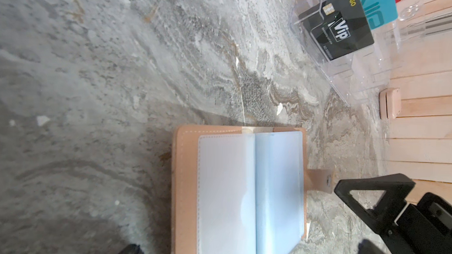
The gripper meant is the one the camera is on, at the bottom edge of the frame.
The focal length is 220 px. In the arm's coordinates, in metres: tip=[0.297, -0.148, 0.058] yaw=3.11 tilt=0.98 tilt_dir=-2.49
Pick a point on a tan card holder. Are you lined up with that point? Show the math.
Tan card holder: at (226, 214)
Spot straight below the gripper: (207, 234)
Error right in the picture: about 0.015 m
Error up in the picture: about 0.005 m
Picture right, in the arm's axes = (cos(yaw), sin(yaw)) = (cos(3.11), sin(3.11)) = (-1.000, 0.032)
Picture up, in the arm's axes = (-sin(yaw), cos(yaw)) = (-0.032, -1.000)
Move = error right * picture right + error up * picture up = 0.015 * (-1.000, 0.032) + 0.005 * (-0.032, -1.000) = (-0.015, -0.005) m
Goal = tip + move = (0.297, -0.148) + (-0.015, -0.005) = (0.282, -0.153) m
Distance to move = sqrt((-0.015)^2 + (-0.005)^2) = 0.016 m
Lined up (within 0.02 m)? 0.016 < 0.02, so yes
